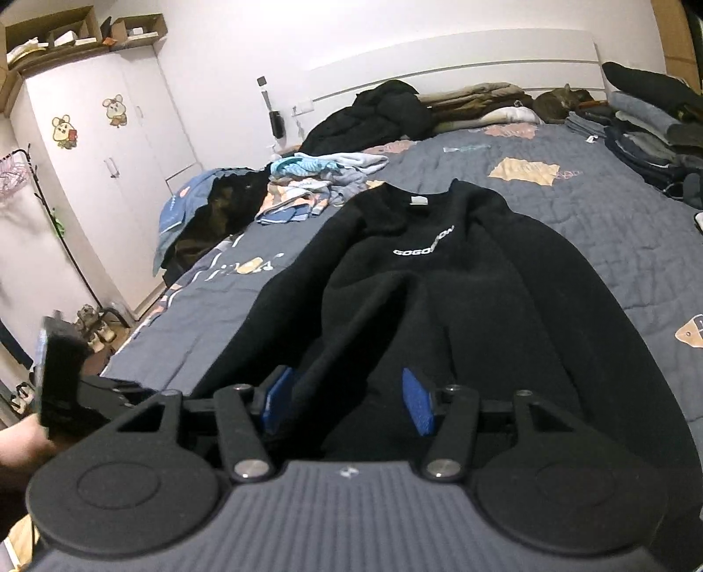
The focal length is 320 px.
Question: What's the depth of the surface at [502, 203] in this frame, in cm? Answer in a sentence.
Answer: The camera sees the surface at [502, 203] at a depth of 50.1 centimeters.

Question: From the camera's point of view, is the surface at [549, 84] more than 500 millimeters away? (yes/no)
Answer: Yes.

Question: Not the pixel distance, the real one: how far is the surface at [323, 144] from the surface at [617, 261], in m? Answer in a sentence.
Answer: The Euclidean distance from the surface at [323, 144] to the surface at [617, 261] measures 1.397 meters.

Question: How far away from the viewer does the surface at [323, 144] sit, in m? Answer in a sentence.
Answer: From the viewpoint of this photo, the surface at [323, 144] is 1.474 meters away.

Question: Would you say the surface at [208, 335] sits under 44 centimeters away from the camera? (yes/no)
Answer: No.

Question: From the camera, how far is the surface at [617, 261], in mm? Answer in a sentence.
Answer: The z-distance from the camera to the surface at [617, 261] is 381 millimeters.

